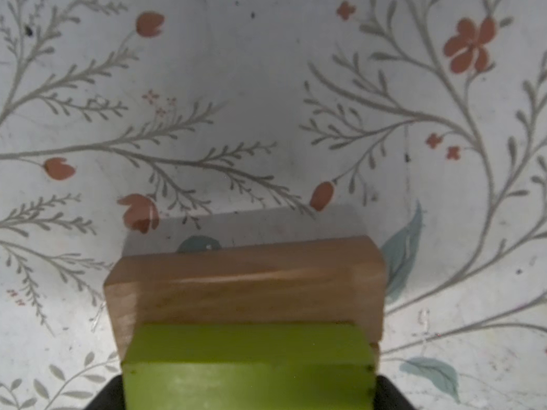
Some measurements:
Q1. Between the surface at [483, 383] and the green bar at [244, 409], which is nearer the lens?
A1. The green bar at [244, 409].

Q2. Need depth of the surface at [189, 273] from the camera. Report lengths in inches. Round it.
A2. Approx. 4 in.

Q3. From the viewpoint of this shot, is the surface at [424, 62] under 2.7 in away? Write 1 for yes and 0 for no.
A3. 0

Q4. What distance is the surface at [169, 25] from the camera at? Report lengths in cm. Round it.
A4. Approx. 8 cm.

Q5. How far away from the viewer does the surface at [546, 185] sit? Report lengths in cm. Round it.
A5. Approx. 11 cm.

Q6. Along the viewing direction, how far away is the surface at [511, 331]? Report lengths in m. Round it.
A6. Approx. 0.12 m.

